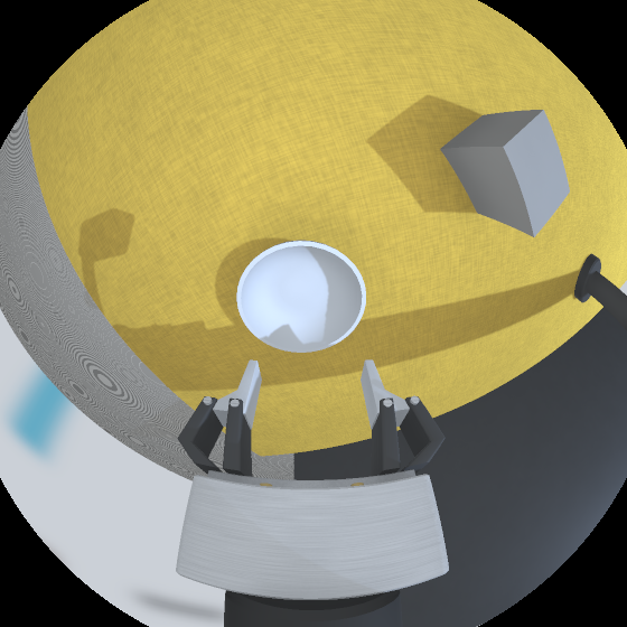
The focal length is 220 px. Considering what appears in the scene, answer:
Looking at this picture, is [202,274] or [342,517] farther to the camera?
[202,274]

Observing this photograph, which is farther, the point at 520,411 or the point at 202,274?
the point at 520,411

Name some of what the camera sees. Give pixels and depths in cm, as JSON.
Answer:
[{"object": "cube", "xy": [502, 177], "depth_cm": 7.5}, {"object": "bowl", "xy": [301, 296], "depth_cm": 16.8}]

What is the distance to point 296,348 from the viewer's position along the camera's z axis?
0.17m

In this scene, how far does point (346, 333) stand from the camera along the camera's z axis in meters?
0.16

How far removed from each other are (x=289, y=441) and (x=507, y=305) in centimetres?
38.0

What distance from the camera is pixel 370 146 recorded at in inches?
4.34

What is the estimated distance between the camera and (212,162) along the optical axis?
0.11m

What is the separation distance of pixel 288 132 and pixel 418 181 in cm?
9.3

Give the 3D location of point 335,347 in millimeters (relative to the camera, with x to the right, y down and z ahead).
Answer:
(21, 32, 205)

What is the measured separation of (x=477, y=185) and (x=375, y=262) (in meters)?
0.10

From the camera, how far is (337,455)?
0.50m

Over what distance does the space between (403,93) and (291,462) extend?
9.833ft

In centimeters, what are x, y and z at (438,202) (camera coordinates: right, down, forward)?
(9.3, -8.3, 13.1)

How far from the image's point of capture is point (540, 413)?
31.5 cm

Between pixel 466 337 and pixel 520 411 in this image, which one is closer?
pixel 466 337

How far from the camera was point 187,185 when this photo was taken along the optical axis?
116 mm

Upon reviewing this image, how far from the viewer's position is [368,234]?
14.6 centimetres
